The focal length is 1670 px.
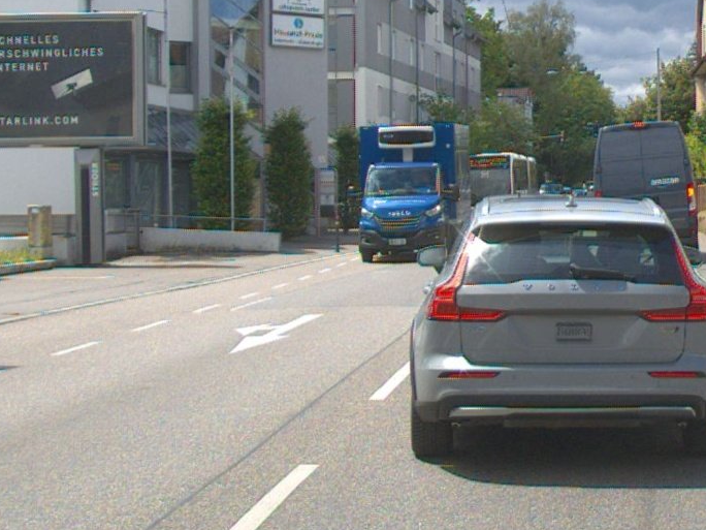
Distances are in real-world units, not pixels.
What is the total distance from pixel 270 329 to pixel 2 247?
2058 cm

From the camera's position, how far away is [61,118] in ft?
127

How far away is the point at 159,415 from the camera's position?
1189 centimetres

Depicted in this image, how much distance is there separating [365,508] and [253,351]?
836 cm

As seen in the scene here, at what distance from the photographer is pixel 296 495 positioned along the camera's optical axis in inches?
343

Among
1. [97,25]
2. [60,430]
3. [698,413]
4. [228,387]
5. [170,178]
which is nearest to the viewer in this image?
[698,413]

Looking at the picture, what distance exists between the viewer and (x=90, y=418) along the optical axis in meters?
12.0

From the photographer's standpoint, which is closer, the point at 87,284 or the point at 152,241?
the point at 87,284

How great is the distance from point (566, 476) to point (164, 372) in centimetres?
667

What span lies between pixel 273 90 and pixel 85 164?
1798cm

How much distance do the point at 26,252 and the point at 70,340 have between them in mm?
19235

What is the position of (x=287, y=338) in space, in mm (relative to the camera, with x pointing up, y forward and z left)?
(-742, 18237, 680)

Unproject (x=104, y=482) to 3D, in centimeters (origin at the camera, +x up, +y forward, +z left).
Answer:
(-111, 932, 131)

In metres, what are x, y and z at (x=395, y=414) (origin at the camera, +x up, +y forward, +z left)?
(-0.99, 11.75, -0.31)

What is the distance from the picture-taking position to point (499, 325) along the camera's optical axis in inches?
350

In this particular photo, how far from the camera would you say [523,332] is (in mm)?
8880

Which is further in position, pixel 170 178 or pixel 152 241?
pixel 170 178

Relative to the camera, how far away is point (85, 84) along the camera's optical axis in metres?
38.7

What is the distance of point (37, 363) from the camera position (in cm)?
1667

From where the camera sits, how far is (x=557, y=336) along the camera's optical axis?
883 cm

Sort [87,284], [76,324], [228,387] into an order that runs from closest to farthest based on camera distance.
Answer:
[228,387]
[76,324]
[87,284]

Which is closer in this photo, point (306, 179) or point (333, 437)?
point (333, 437)

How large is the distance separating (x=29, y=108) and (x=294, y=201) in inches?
589
